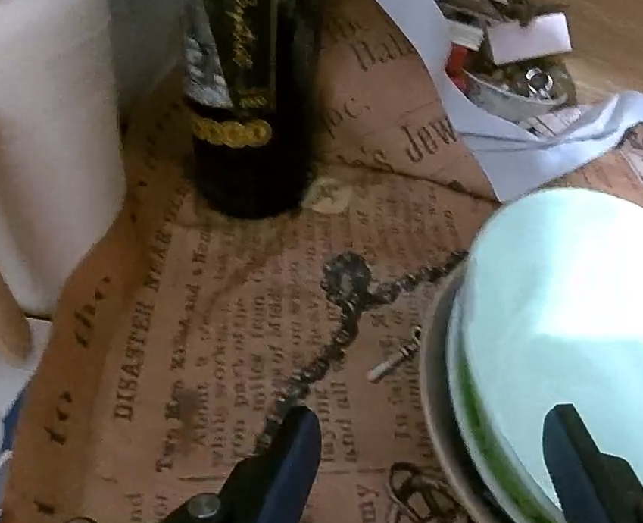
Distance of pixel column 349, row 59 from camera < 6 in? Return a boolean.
False
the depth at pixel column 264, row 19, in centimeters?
Seen from the camera, pixel column 264, row 19 lies at a depth of 18.2 cm.
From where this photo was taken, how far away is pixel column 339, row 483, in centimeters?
The z-distance from the camera to pixel column 339, row 483 is 15.3 cm.
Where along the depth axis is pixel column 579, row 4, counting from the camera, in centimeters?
Measured from the camera, pixel column 579, row 4 is 34.7 cm away.
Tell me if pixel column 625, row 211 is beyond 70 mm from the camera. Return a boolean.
True
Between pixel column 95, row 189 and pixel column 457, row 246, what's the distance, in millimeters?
The distance separating pixel column 95, row 189 and pixel column 457, row 246 is roughly 190 mm.
